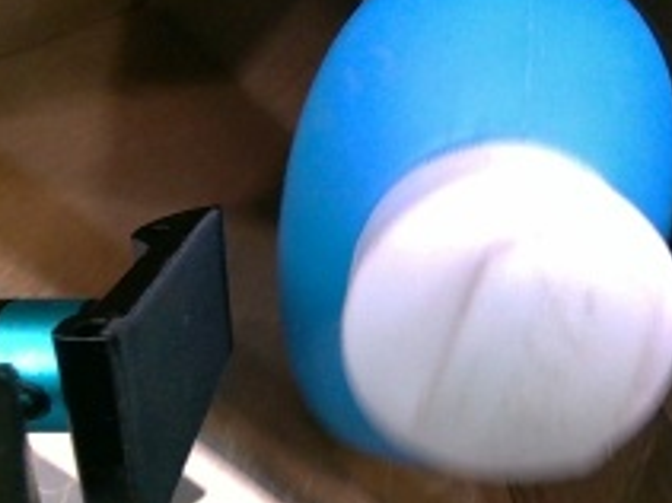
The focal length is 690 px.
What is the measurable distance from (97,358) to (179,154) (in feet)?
0.358

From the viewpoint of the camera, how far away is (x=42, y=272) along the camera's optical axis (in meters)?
0.110

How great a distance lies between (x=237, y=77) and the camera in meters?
0.247

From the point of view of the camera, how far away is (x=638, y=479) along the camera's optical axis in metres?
0.143

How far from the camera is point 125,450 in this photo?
7.4cm

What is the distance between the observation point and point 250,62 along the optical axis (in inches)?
9.70

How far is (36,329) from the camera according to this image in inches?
3.09

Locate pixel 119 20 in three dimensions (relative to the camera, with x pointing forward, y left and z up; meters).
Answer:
(0.206, 0.063, 0.067)

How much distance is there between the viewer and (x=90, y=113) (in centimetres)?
15.3

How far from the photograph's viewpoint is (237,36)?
0.798ft

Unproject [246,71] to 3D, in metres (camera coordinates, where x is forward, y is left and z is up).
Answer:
(0.247, 0.031, 0.064)

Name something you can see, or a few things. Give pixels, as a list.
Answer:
- blue bottle (476,202)
